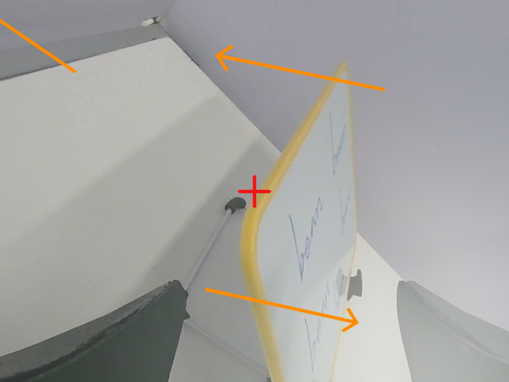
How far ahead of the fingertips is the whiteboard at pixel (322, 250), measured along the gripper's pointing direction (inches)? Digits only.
3.8
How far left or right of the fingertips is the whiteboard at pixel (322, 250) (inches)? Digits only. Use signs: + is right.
0.6
